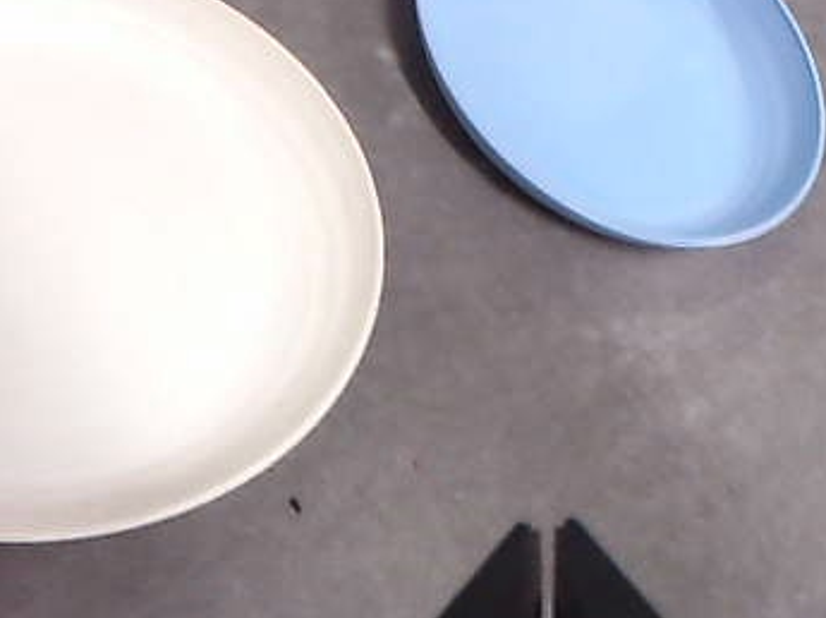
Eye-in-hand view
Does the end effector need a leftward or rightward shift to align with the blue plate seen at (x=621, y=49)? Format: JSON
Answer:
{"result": "right"}
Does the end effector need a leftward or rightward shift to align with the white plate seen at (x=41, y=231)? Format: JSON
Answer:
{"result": "left"}
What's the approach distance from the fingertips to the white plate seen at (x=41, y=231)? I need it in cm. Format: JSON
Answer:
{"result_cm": 22.5}
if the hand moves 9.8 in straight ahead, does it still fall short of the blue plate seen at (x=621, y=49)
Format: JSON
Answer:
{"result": true}
